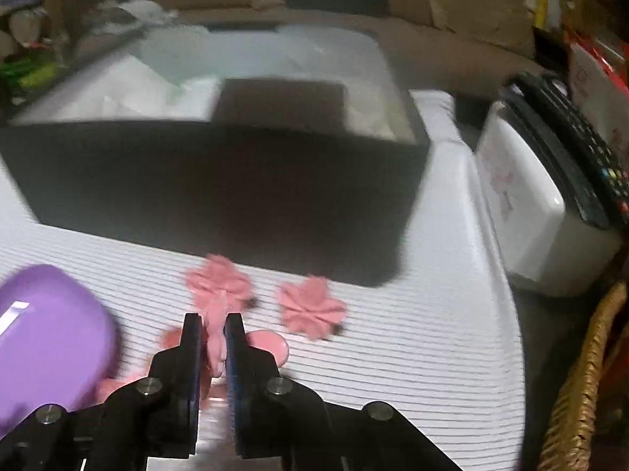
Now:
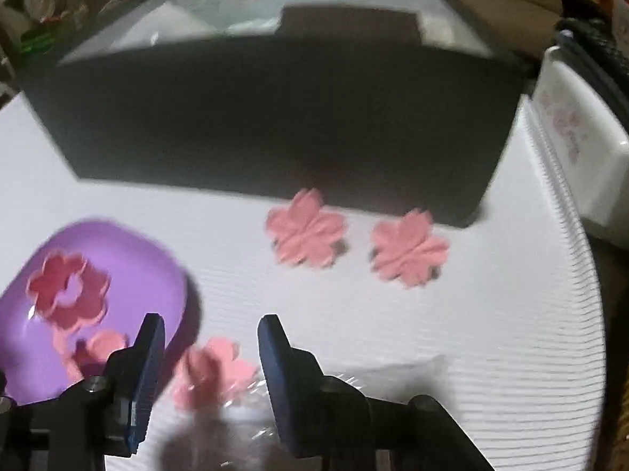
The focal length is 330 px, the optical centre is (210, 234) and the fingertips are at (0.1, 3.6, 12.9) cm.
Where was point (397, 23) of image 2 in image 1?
[324, 99]
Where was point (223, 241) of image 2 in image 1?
[147, 293]
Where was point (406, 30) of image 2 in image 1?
[331, 108]
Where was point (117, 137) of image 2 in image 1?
[65, 190]
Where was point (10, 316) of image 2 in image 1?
out of view
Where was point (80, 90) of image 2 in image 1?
[34, 146]
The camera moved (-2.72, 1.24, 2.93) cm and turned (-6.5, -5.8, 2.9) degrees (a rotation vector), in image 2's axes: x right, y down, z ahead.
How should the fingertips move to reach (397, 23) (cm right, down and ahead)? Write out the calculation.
Match in image 1: (324, 99)
Lens distortion: too large to triangulate
Estimated depth ≈ 15.1 cm
Right of the camera ≈ 11.8 cm
Down from the camera ≈ -13.3 cm
From the fingertips = (right, down, depth) - fingertips = (11.8, -13.3, 15.1) - (0.1, 3.6, 12.9) = (11.7, -16.9, 2.2) cm
Would the fingertips close on that exact spot? no
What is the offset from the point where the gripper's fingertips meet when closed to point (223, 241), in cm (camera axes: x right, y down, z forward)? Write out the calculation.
Match in image 1: (147, 293)
Lens distortion: small
With the camera's turn undone = (147, 293) rotated by (6.5, 5.8, -2.9) degrees = (184, 257)
Shift in x = 184 - 223 = -39 px
Pixels from centre = 184 - 210 = -26 px
Depth = (focal length · move right - pixels from centre · move ahead) / shift = (330 · (-2.72) - (-26) · 2.93) / (-39) = (-897.6 - (-76.18)) / (-39) = -821.42 / (-39) = 21.1 cm
Right of the camera = (x - centre x) · depth / focal length = (223 - 210) · 21.1 / 330 = 0.8 cm
Down from the camera = (y - centre y) · depth / focal length = (241 - 234) · 21.1 / 330 = 0.4 cm
From the fingertips = (right, down, depth) - fingertips = (0.8, 0.4, 21.1) - (0.1, 3.6, 12.9) = (0.7, -3.2, 8.2) cm
Would the fingertips close on that exact spot? no
